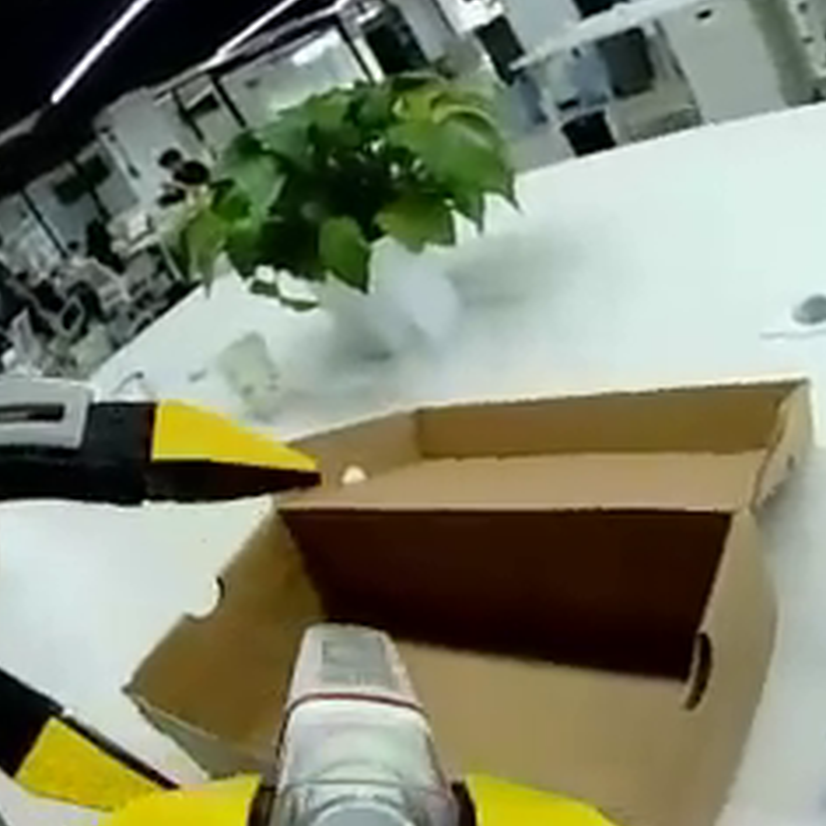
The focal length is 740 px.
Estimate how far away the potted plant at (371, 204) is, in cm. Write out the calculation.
True size ≈ 22.9 cm
Opposite edges: (244, 137), (445, 244)
Apparent size = √((445 - 244)² + (244 - 137)²) = 228 px
Depth = focal length × true size / apparent size = 740 × 22.9 / 228 = 74.3 cm
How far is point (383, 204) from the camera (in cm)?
70.1
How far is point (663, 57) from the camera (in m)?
3.903
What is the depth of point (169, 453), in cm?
17.7
